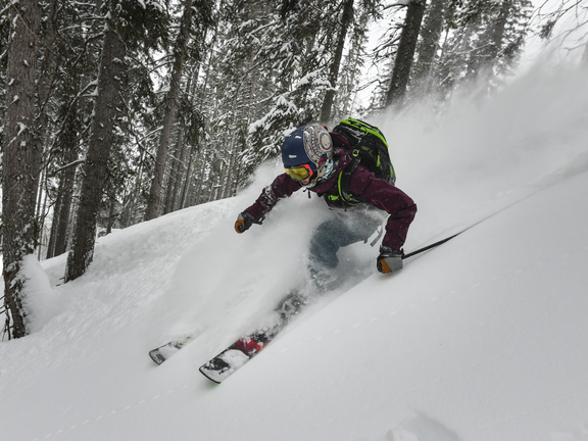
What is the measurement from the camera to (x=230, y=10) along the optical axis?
9020mm

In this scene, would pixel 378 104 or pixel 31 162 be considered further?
pixel 378 104

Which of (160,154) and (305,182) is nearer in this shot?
(305,182)

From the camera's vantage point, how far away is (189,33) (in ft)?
27.9

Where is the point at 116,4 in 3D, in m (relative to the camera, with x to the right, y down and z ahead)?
(-3.18, -3.88, 5.75)

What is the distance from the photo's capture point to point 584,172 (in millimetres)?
2919

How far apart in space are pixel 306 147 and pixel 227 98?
14.4m

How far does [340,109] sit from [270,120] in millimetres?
16405

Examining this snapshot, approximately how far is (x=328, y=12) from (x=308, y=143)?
575cm

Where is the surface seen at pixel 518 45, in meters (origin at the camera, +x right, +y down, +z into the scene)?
(4.70, -3.67, 6.78)

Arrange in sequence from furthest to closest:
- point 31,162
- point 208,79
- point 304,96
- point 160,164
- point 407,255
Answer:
1. point 208,79
2. point 160,164
3. point 304,96
4. point 31,162
5. point 407,255

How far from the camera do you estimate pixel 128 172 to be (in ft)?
25.6

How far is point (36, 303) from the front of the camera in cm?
548

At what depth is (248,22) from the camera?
9.19 metres

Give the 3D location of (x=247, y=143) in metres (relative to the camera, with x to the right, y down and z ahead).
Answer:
(-1.51, -2.51, 10.45)

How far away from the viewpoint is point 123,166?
8473 mm

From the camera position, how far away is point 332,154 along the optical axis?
10.8ft

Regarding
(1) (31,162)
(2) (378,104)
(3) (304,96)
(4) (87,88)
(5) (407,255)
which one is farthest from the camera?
(2) (378,104)

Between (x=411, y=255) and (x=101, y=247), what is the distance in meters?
7.52

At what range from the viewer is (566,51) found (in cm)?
489

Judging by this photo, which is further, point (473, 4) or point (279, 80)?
point (279, 80)

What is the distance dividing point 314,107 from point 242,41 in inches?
120

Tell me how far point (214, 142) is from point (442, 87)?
1787 cm
